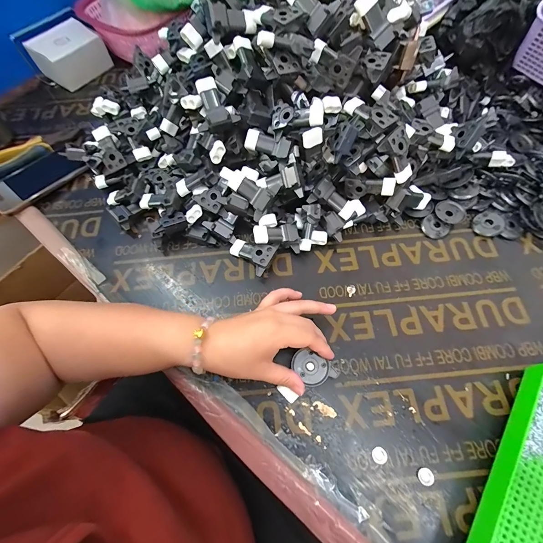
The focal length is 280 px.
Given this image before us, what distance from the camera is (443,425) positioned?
31.3cm

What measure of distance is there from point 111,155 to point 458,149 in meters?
0.520

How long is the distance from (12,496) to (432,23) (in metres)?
0.767

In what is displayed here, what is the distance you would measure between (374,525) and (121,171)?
565 mm

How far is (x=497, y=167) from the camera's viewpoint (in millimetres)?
420

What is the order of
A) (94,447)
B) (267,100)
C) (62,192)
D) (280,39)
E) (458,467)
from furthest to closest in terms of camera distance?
(62,192) > (267,100) > (280,39) > (458,467) > (94,447)

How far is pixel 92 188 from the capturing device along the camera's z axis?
46.7cm

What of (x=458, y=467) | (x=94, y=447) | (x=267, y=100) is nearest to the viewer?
(x=94, y=447)

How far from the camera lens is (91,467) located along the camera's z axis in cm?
22.0

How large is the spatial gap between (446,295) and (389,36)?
0.351 metres

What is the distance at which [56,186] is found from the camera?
1.505 ft

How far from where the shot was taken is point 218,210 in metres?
0.394

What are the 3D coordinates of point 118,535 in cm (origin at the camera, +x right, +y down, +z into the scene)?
(-11.0, 19.0, 19.9)

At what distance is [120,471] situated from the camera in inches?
9.05

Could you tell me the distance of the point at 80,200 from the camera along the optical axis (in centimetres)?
45.8

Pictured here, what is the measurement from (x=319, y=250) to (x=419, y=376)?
0.677 ft

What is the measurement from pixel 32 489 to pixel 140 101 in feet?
1.685

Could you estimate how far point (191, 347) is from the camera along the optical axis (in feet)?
0.944

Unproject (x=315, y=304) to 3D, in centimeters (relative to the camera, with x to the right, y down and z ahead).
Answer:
(5.3, 4.0, 33.3)

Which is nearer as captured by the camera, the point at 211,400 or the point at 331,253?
the point at 211,400

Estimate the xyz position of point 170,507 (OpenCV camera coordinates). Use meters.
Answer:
(-0.085, 0.197, 0.231)

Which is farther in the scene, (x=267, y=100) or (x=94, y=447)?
(x=267, y=100)

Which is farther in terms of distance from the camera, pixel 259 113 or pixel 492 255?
pixel 492 255
